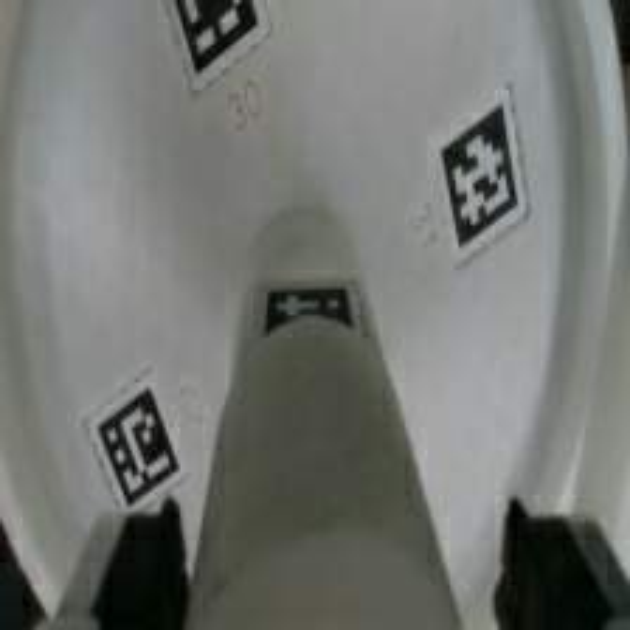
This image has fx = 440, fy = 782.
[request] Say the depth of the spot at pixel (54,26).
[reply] Approximately 5.0 inches.
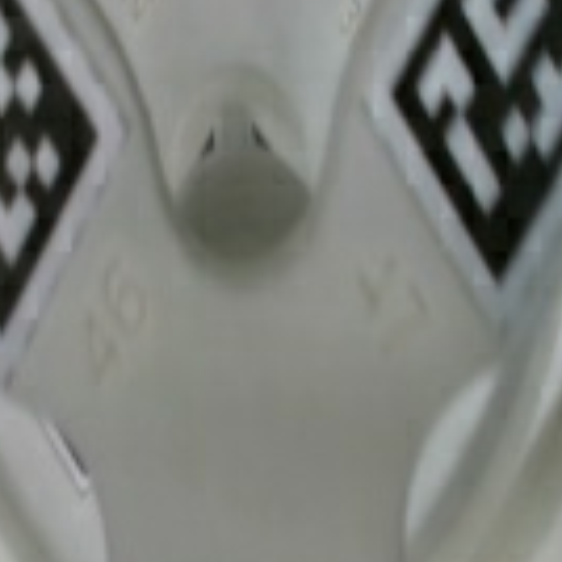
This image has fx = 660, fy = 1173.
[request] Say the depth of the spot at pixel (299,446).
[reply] Approximately 3.5 inches.
